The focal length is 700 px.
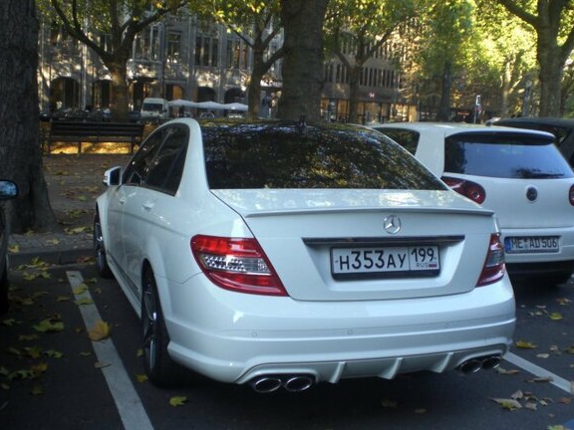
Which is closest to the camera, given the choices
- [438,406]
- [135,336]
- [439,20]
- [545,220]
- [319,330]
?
[319,330]

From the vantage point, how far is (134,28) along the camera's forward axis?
25.8 m

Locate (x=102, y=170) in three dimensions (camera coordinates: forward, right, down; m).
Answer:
(16.01, -4.21, -1.01)

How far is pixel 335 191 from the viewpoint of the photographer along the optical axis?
3.76m

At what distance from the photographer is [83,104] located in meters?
58.0

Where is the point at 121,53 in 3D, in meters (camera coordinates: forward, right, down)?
(26.38, -6.22, -6.07)

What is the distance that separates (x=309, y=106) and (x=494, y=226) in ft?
22.5

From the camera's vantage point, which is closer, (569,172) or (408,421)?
(408,421)

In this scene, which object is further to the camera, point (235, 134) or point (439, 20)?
point (439, 20)

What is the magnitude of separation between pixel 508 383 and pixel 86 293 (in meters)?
3.78

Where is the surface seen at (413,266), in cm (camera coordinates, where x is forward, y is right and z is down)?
(357, 64, 26)

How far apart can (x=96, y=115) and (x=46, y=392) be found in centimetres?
4524

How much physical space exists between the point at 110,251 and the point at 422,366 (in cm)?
325

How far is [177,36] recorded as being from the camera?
62400 mm

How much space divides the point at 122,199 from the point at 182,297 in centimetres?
204

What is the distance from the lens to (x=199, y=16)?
1152 inches

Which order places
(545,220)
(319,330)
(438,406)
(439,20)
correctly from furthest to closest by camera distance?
(439,20)
(545,220)
(438,406)
(319,330)

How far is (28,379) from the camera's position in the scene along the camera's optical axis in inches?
169

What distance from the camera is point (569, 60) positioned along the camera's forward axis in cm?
5182

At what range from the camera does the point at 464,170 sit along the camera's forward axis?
610 cm

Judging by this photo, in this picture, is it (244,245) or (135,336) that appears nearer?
(244,245)

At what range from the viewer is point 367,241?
3.44m

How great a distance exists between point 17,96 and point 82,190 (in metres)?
4.61
